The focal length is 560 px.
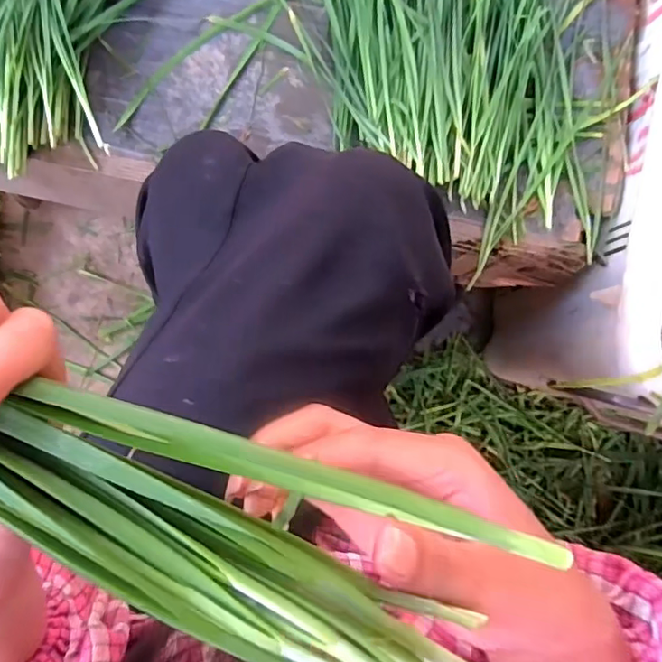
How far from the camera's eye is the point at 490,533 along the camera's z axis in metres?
0.134

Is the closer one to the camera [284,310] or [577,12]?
[284,310]

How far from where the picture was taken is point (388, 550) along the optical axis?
14.3 cm

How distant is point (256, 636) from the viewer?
0.125 meters

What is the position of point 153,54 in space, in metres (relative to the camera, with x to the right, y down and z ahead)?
(-0.169, -0.260, 0.496)

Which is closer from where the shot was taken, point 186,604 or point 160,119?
point 186,604

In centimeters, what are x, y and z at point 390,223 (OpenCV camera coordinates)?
(2.6, -5.3, 28.0)

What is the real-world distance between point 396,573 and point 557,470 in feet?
2.415

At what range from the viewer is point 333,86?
0.501m

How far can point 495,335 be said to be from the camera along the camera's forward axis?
800 mm

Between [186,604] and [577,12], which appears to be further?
[577,12]

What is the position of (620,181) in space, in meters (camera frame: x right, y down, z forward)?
(0.253, -0.136, 0.548)

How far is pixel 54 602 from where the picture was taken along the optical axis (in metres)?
0.196

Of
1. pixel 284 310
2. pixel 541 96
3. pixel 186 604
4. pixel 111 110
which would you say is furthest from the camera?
pixel 541 96

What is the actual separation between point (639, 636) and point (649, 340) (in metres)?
0.275

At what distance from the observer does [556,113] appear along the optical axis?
0.537m

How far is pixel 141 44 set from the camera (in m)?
0.493

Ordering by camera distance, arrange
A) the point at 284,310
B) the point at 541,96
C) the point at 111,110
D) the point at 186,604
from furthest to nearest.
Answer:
the point at 541,96, the point at 111,110, the point at 284,310, the point at 186,604

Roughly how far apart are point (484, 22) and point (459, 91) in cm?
8.5

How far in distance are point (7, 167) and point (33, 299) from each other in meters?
0.360

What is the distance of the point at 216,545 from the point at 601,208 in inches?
20.27

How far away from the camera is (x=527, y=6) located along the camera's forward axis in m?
0.535
